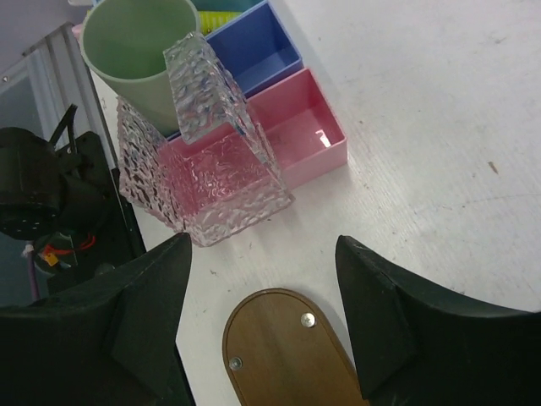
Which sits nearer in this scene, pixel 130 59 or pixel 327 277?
pixel 130 59

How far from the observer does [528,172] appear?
282 millimetres

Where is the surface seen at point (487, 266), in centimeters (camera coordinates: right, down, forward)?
(18.4, 5.5, 27.7)

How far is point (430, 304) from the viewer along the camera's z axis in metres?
0.073

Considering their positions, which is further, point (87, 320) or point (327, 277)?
point (327, 277)

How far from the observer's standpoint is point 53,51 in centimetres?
48.0

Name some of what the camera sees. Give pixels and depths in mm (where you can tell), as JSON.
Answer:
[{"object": "clear textured cup", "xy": [212, 161]}, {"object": "green cup", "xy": [136, 51], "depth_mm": 270}]

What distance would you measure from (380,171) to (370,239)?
0.218ft

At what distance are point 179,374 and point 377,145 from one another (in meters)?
0.301

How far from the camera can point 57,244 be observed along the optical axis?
1.238 feet

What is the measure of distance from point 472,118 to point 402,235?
0.413 ft

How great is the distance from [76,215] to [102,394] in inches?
12.35

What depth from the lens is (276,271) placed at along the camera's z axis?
1.069ft

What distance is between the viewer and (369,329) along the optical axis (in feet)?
0.334

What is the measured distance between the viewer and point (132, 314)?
0.282ft

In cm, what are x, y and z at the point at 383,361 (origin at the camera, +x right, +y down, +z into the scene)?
(3.1, 4.4, 9.1)

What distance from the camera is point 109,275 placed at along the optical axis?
9.6cm

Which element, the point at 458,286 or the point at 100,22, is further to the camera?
the point at 458,286
